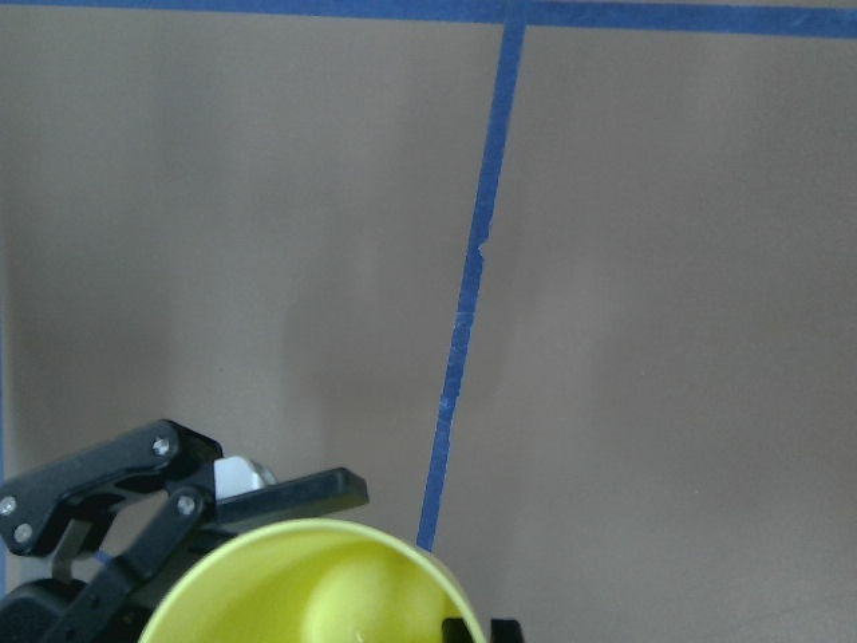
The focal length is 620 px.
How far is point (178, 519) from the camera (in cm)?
17.7
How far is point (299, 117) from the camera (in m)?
0.33
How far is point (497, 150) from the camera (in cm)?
28.4
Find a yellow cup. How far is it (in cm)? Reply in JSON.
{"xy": [316, 579], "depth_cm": 20.3}
